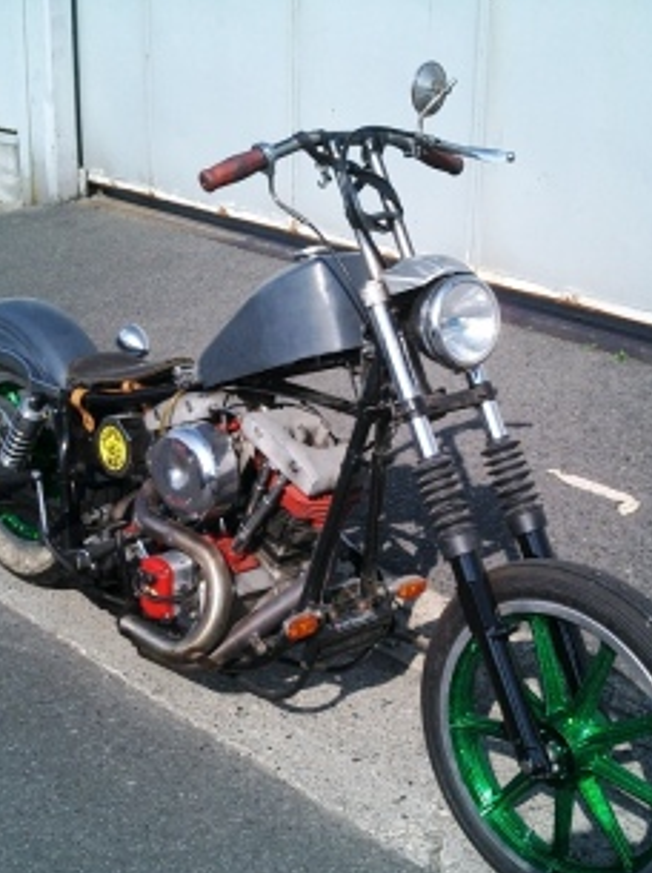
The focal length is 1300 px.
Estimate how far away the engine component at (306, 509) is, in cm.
259.4
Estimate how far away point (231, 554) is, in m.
2.692
